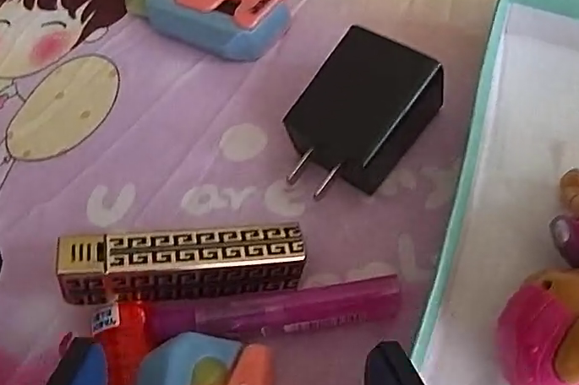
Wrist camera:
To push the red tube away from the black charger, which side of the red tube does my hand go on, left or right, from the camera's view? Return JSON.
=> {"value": "right"}
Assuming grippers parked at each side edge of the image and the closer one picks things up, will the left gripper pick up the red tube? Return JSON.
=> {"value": "yes"}
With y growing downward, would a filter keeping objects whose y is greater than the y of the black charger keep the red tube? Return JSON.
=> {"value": "yes"}
